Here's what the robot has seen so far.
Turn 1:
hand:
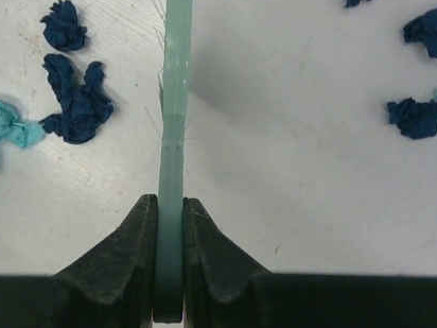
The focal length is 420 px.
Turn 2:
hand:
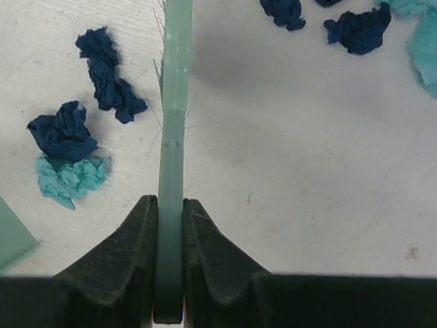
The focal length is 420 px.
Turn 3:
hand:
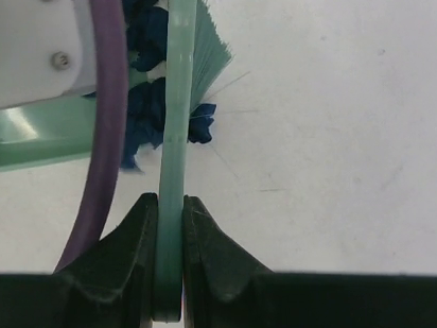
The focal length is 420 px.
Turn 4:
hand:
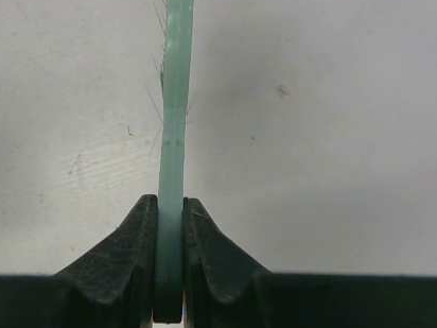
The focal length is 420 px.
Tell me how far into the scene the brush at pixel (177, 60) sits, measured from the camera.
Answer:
14.0 cm from the camera.
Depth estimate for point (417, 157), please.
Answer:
Looks like 39.4 cm.
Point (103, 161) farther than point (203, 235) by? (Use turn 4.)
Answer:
Just about 26.8 cm.
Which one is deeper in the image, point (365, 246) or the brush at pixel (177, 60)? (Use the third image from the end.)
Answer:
Point (365, 246) sits farther back.
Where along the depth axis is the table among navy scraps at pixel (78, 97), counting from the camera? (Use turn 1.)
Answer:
It's about 30.2 cm away.
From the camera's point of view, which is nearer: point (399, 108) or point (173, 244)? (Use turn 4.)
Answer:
Pretty sure it's point (173, 244).
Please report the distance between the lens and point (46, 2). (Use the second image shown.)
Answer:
It's roughly 29.3 cm from the lens.
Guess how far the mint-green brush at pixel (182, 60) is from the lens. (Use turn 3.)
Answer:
13.4 cm from the camera.
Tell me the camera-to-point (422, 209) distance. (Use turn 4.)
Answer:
Maybe 39.2 cm.
